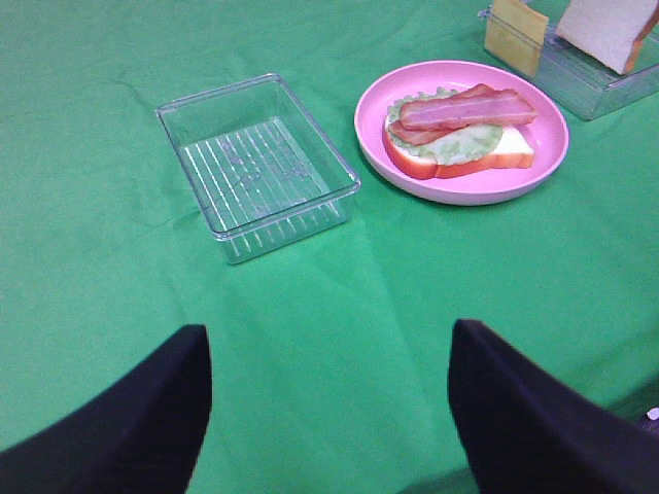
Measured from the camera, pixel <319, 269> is 43.5 centimetres away.
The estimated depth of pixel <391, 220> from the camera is 47.0 centimetres.
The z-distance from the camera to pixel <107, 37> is 68.8 centimetres.
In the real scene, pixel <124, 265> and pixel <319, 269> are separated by 16.9 centimetres, point to point.
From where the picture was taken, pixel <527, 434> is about 8.1 centimetres away.
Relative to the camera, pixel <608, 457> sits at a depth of 6.6 centimetres.
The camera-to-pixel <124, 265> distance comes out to 44.1 centimetres.
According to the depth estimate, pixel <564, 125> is 50.9 centimetres from the camera.
